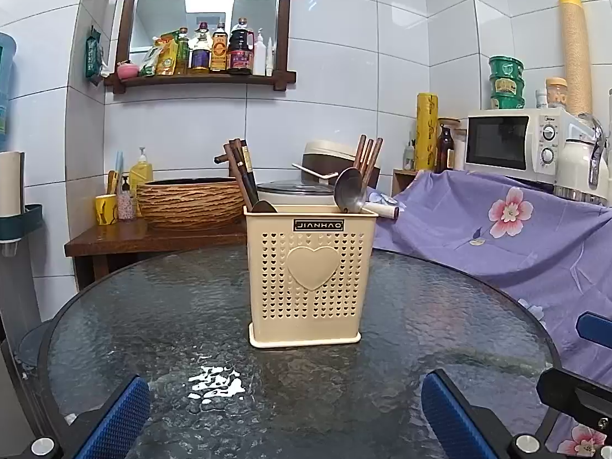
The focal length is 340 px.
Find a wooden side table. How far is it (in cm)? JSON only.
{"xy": [144, 240], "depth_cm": 90.2}
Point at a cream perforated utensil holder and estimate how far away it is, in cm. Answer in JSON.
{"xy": [307, 276], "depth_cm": 36.4}
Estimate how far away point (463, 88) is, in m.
1.162
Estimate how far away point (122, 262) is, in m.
0.965
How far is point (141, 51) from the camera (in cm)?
108.5
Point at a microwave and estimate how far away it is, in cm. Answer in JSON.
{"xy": [514, 143], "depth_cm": 87.5}
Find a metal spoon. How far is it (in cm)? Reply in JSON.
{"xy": [349, 191], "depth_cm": 39.1}
